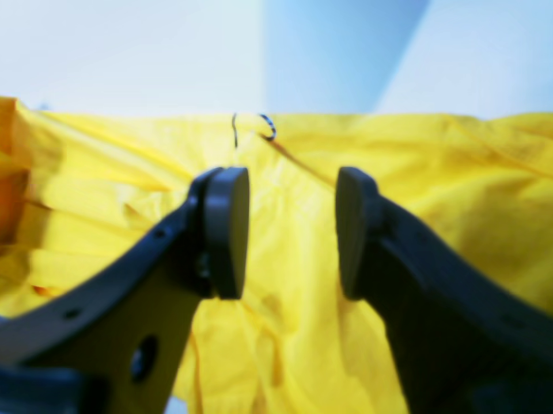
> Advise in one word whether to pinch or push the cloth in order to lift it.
Pinch
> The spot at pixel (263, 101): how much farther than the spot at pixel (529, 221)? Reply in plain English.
Close to 8.3 cm.
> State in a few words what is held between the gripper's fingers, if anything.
Nothing, the fingers are apart
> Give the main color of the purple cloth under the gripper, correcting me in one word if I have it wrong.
Yellow
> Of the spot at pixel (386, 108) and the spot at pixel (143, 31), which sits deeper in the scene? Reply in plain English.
The spot at pixel (143, 31) is farther.
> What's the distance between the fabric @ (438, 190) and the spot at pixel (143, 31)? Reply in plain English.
I get 27.4 cm.
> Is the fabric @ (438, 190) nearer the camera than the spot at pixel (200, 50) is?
Yep.
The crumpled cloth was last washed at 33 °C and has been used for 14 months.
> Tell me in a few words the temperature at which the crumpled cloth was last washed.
33 °C
